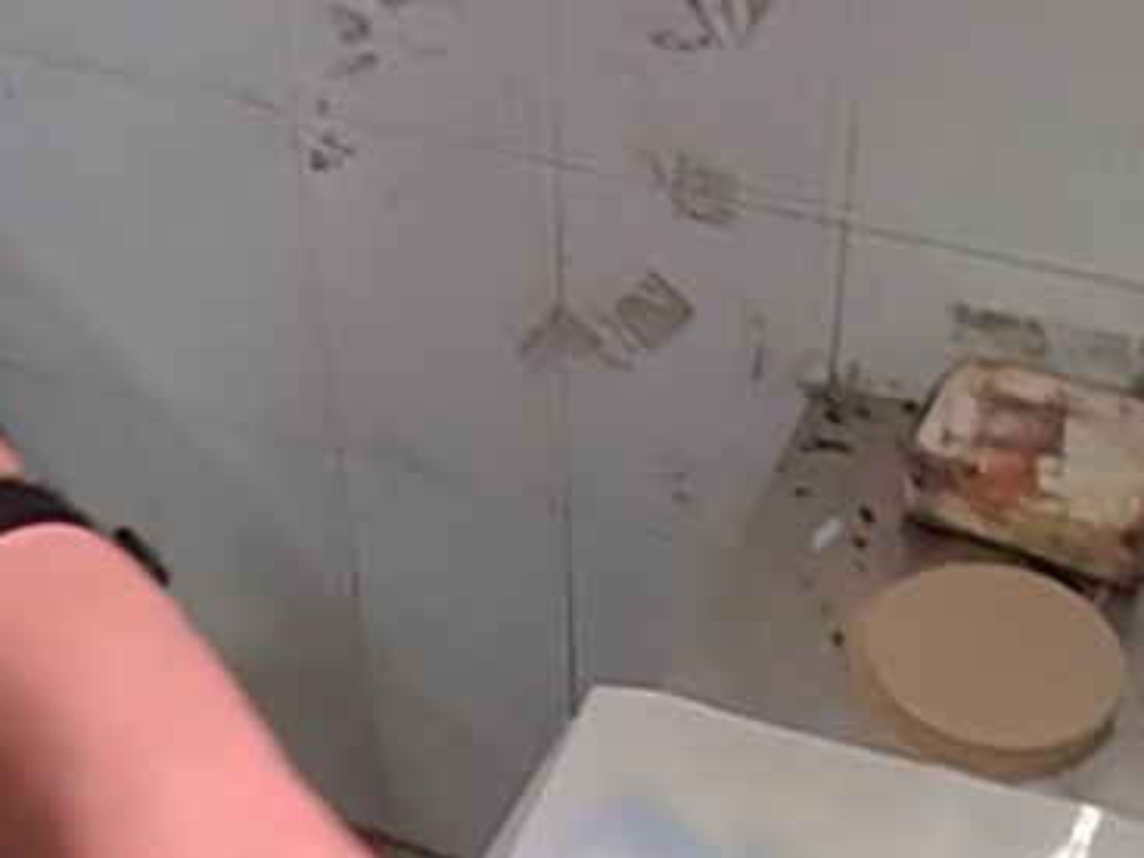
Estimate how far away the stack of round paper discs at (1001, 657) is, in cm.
92.4
